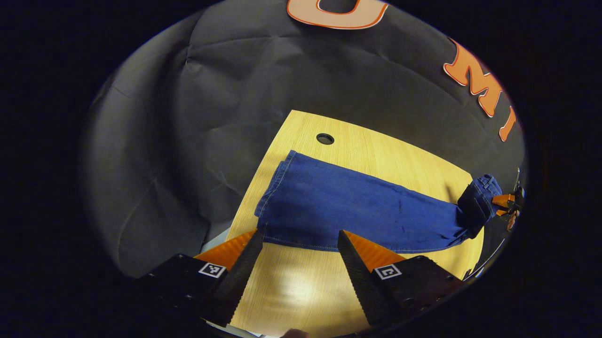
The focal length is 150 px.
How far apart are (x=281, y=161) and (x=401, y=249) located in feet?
1.11

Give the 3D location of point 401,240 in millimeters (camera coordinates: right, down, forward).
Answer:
(209, 162, 230)

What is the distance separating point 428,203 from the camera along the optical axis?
30.4 centimetres

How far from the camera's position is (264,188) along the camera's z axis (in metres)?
0.28

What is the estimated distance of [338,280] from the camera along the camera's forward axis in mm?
181

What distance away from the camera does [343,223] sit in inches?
9.80

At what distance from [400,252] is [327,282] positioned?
0.16 meters

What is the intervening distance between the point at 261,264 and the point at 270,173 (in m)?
0.20

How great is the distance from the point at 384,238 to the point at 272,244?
21.0 centimetres

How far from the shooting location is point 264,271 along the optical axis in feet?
0.60

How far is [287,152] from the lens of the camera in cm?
34.8

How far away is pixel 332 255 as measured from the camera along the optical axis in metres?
0.21

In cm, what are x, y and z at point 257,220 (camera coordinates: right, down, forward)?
(-7.6, 9.9, 24.6)

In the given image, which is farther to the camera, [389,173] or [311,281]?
[389,173]

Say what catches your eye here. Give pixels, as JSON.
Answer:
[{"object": "wooden tabletop", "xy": [301, 287]}, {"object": "jeans", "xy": [357, 206]}]

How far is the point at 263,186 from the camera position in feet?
0.94
